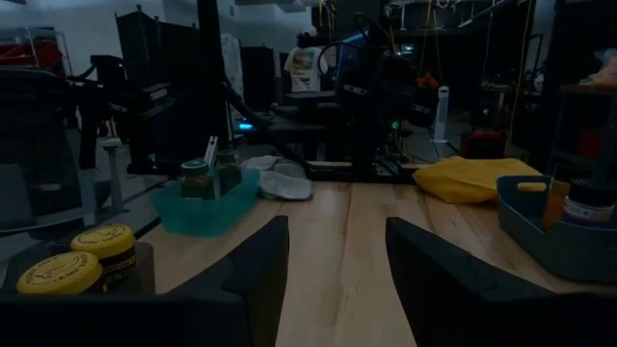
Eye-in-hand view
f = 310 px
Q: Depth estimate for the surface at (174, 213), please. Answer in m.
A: 0.513
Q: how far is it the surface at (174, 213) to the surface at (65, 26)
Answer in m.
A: 4.135
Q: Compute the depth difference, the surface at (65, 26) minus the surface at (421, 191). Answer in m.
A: 2.686
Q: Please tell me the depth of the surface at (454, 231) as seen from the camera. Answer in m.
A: 0.517
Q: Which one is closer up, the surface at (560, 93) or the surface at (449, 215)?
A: surface at (449, 215)
